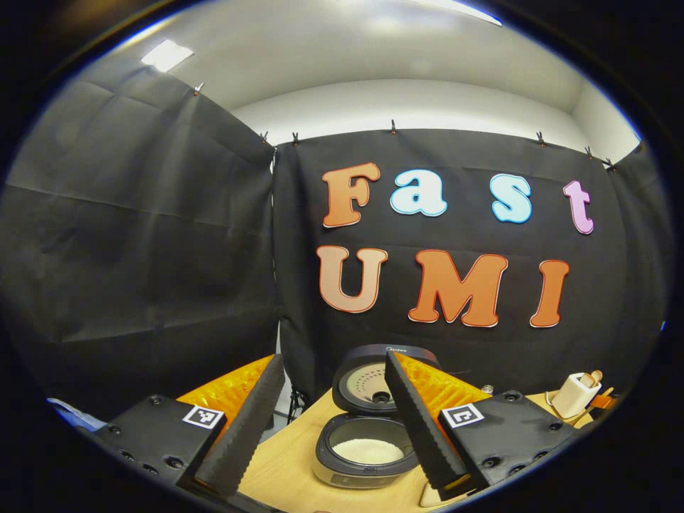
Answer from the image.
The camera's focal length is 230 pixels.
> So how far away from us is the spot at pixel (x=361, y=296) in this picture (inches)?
It's 36.0in away.
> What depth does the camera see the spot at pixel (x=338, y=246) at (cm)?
It's roughly 98.0cm from the lens.
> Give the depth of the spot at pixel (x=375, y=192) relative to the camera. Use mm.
939mm or so.
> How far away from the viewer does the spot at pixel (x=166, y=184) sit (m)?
It's roughly 0.521m from the lens.
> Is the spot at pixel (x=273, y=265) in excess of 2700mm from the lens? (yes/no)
no
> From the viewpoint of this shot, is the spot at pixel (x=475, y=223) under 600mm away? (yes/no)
no
